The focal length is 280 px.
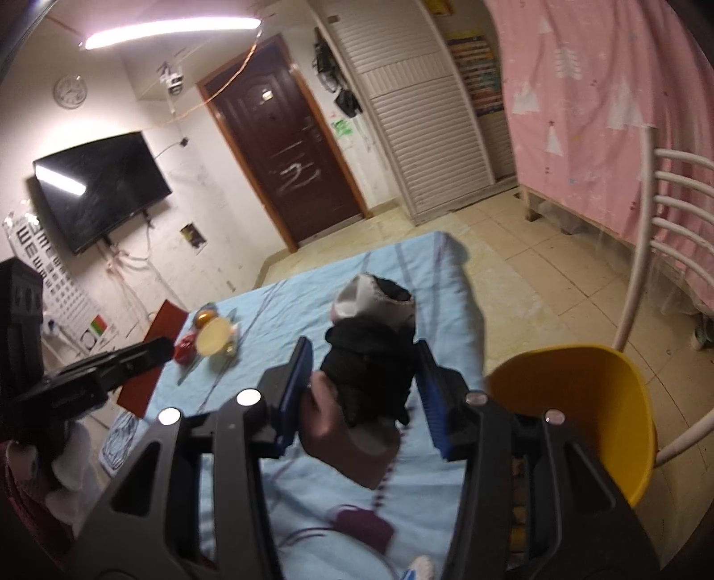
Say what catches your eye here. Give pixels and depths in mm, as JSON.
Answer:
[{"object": "bundled black-and-white sock", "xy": [373, 353], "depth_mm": 95}, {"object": "yellow plastic bin", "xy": [580, 402], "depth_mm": 272}]

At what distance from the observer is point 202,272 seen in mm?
1696

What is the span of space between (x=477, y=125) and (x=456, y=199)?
62.4 cm

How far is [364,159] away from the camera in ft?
7.788

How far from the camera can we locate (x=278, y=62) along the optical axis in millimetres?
1807

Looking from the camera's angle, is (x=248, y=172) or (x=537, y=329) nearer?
(x=537, y=329)

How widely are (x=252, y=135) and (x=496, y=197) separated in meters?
2.222

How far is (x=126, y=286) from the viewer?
39.53 inches

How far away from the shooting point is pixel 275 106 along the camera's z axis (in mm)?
2055

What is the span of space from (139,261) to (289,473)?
1.543 metres

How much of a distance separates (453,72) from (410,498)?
2205 millimetres

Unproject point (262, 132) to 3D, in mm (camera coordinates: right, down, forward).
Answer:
(-931, -1383, 2172)

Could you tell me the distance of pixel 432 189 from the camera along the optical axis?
6.430ft

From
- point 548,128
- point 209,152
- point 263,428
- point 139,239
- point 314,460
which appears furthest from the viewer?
point 209,152

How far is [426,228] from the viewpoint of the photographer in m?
2.014

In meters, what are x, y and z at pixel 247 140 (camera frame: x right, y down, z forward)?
(-1.076, -1.326, 2.184)

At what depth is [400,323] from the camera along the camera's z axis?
10.5 centimetres

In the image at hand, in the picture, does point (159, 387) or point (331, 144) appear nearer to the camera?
point (159, 387)
